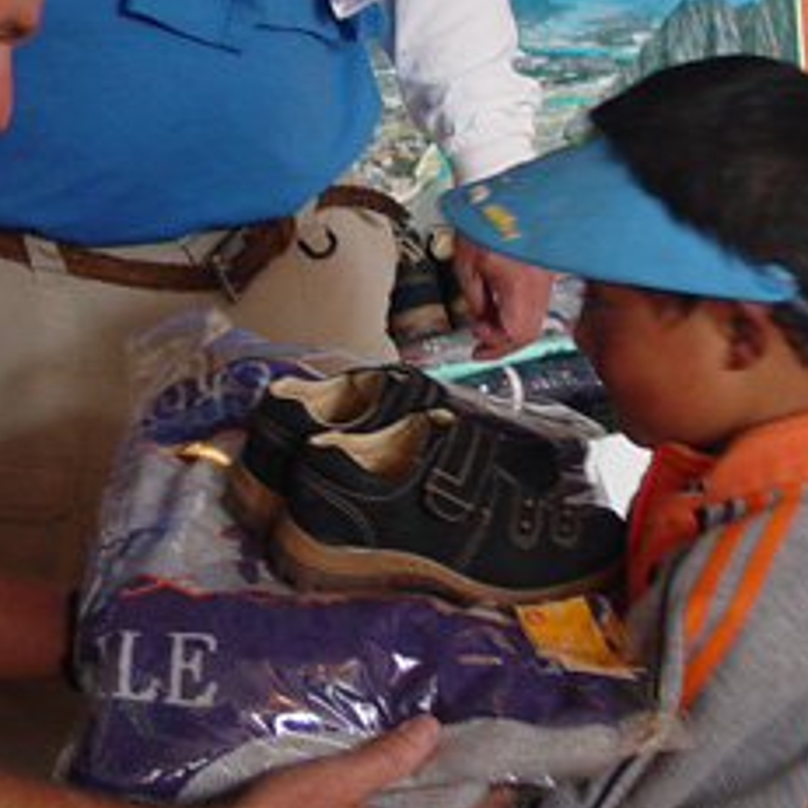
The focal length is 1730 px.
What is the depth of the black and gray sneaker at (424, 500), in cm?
122.3
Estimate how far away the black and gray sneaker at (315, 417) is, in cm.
127.7
